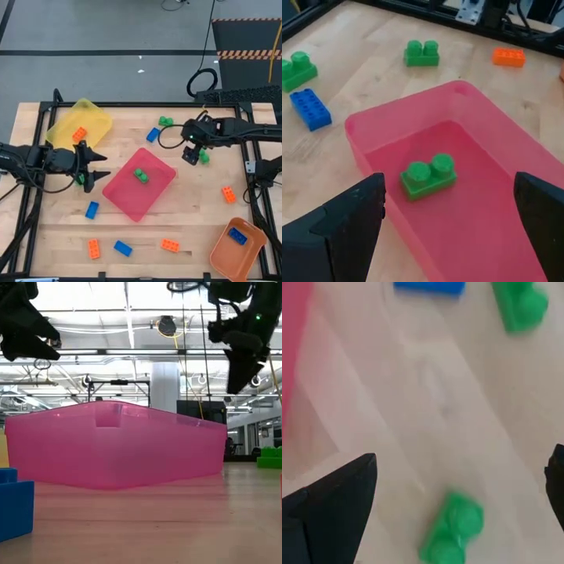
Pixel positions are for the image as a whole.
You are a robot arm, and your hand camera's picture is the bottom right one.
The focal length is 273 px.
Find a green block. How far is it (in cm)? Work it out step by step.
Location: (451, 529)
Opposite edges: (433, 523), (470, 540)
Size in pixels = √((470 − 433)² + (540 − 523)²) = 41 px
Physical size ≈ 3.5 cm
Distance = focal length × physical size ÷ size in pixels = 273 × 3.5 ÷ 41 = 23.3 cm
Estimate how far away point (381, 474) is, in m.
0.24
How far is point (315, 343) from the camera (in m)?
0.24
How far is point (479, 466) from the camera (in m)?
0.25
